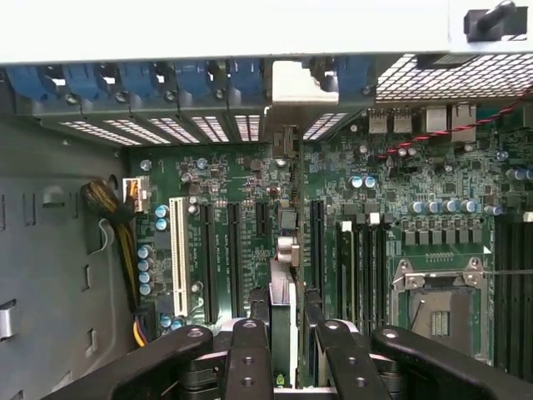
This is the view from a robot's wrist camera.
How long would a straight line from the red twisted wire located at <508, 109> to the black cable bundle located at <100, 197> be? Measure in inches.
10.9 inches
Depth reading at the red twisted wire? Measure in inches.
The depth is 9.1 inches.
